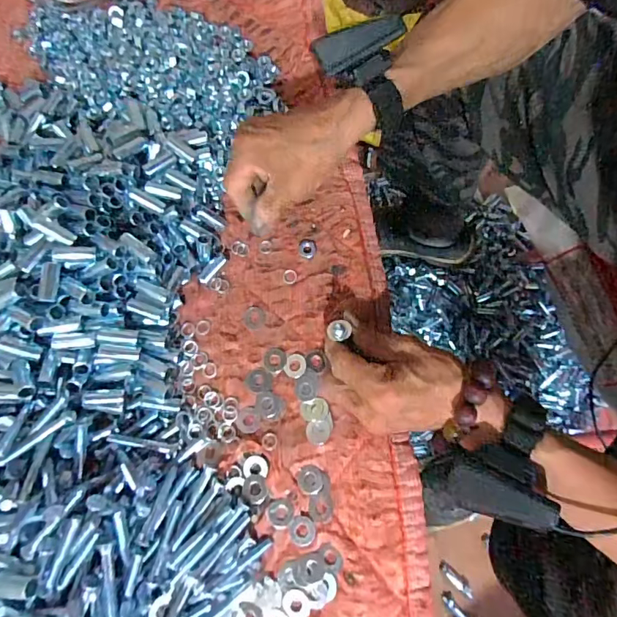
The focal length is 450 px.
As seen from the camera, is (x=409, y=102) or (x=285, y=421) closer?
(x=409, y=102)

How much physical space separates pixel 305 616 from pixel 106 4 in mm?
658

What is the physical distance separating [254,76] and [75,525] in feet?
1.468

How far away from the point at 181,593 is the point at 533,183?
20.50 inches

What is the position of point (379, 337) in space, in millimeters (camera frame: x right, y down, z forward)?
(61, 23, 385)

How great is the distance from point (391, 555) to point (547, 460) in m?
0.147

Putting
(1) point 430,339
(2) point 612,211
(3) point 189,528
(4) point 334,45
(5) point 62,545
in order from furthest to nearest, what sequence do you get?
(1) point 430,339, (2) point 612,211, (3) point 189,528, (5) point 62,545, (4) point 334,45

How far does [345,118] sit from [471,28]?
0.122 metres

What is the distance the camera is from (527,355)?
78.5 cm

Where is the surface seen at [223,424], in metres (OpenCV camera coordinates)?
(-0.075, 0.100, 0.417)

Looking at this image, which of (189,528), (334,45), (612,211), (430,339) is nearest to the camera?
(334,45)

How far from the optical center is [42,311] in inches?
14.98

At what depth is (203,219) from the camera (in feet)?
1.442

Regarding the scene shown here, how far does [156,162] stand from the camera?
16.84 inches

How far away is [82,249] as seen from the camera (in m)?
0.382

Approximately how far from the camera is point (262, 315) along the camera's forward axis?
436mm

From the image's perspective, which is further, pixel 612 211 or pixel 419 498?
pixel 612 211

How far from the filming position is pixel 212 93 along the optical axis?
0.456m

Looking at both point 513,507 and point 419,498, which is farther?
point 419,498

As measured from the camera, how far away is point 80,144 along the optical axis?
441 mm

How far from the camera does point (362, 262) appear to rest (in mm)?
441

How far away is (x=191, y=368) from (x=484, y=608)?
2.253 ft

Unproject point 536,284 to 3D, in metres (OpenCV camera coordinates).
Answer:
(0.417, -0.048, 0.808)
